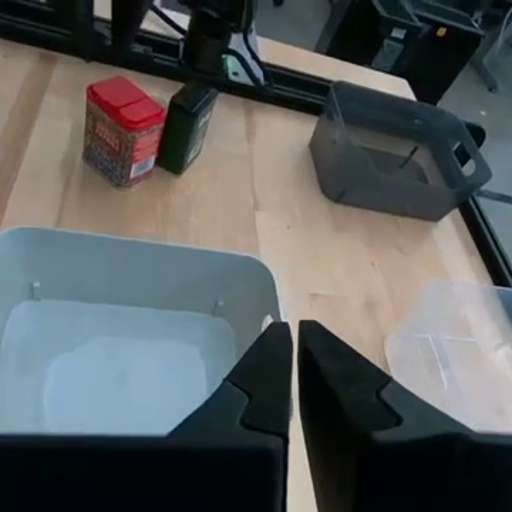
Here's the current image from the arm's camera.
Q: If someone blew on the red-lidded boxy spice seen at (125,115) from the side facing the middle of the photo, which way would it drift in the image, left or right?
A: left
Q: If each half of the frame held a separate inventory, which half's inventory, left or right, would be missing the red-lidded boxy spice?
A: right
